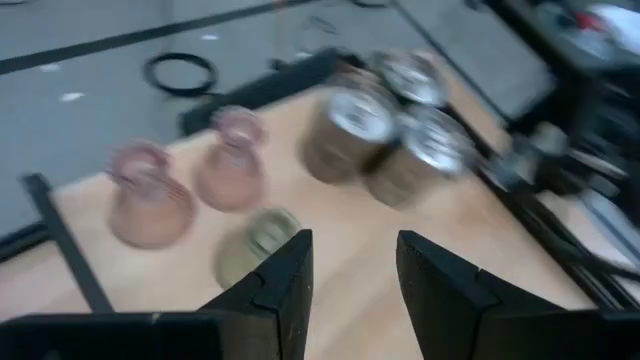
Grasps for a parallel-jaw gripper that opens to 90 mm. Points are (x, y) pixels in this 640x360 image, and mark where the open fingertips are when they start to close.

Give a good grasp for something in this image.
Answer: [[197, 147], [270, 162]]

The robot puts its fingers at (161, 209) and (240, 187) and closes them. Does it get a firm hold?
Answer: No

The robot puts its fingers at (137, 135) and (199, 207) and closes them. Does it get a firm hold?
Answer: Yes

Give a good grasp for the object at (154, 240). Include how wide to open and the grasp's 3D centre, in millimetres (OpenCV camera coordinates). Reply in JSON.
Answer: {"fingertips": [[100, 206], [191, 183]], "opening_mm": 60, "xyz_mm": [-125, 8, 231]}

